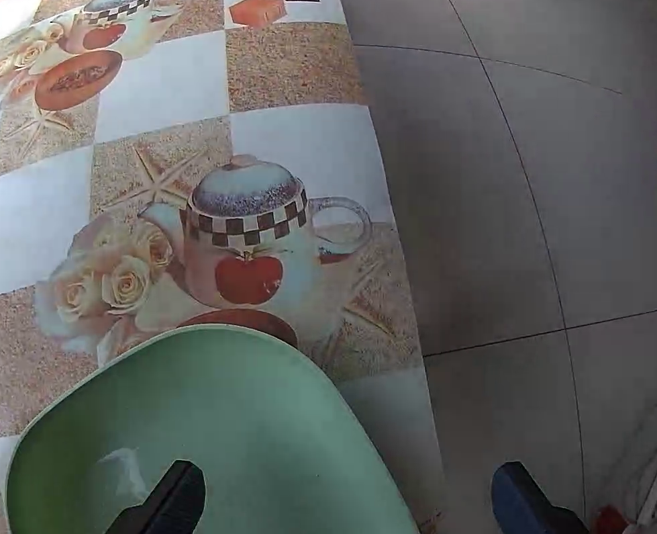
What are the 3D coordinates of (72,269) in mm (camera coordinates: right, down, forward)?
(-113, -4, 160)

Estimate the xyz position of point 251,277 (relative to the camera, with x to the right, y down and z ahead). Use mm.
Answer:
(-32, 4, 170)

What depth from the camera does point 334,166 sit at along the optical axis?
19.0cm

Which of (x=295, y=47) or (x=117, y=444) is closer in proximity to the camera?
(x=117, y=444)

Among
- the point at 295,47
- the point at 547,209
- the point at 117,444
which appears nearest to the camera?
the point at 117,444

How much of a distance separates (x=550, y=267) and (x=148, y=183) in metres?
0.74

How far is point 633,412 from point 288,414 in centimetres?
87.5

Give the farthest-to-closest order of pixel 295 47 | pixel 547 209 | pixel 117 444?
pixel 547 209, pixel 295 47, pixel 117 444

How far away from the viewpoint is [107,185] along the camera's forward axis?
0.17 meters

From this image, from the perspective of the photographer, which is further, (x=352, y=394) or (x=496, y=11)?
(x=496, y=11)

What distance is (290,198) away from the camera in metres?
0.18

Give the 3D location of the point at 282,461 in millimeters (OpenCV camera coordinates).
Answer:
(-19, 74, 148)

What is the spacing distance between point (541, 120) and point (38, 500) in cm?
101.0

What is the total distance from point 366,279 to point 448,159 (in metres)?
0.63

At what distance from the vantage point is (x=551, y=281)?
2.332 feet

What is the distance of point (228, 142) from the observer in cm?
18.5

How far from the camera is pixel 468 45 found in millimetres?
839

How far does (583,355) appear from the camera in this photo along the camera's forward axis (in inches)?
26.87

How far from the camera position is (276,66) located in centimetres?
20.1

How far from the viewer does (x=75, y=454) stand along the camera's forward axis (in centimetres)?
13.0

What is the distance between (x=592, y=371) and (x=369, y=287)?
728 mm

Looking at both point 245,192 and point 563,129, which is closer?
point 245,192

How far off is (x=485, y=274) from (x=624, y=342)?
0.37 metres
